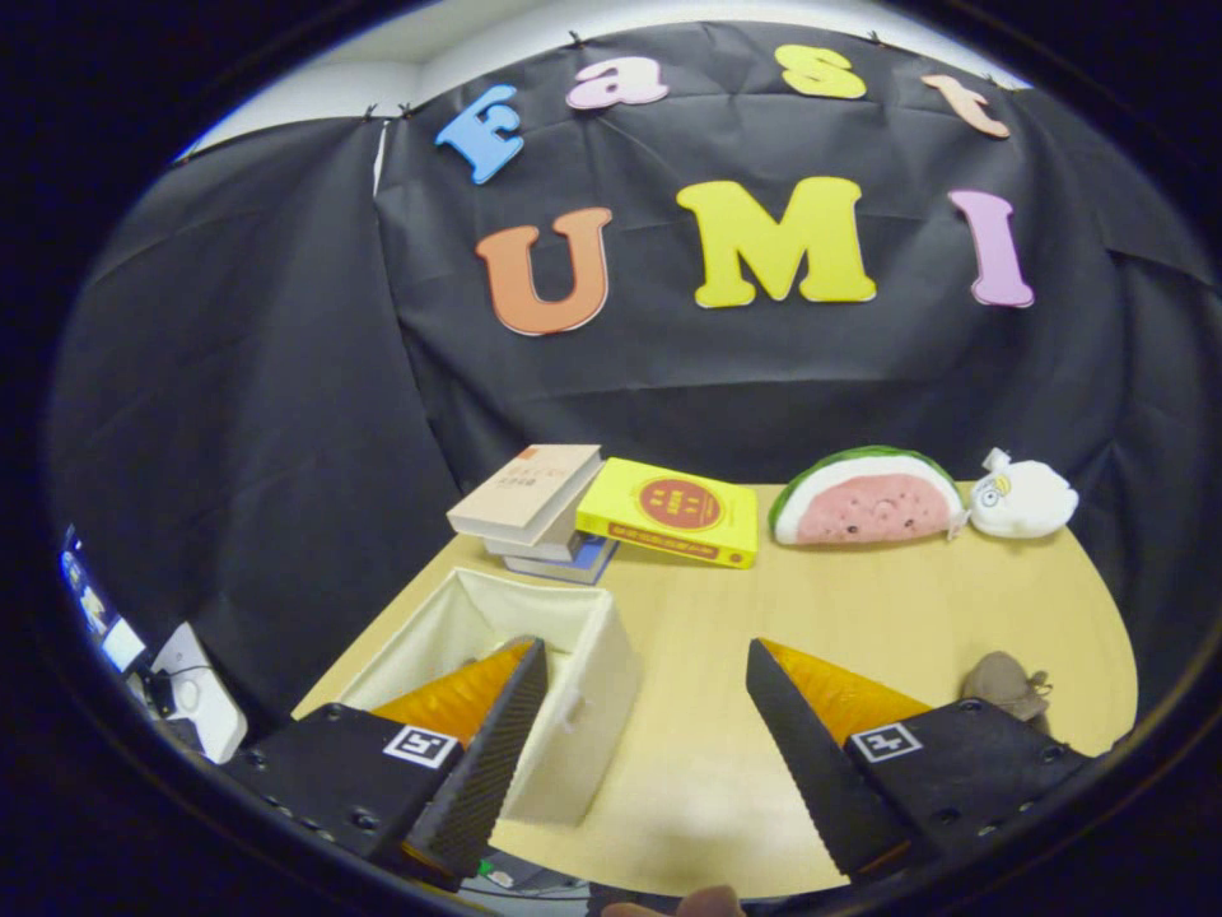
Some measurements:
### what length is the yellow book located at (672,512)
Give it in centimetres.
27.1

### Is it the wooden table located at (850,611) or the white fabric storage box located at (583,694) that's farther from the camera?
wooden table

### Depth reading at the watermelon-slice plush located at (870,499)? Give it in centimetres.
52.5

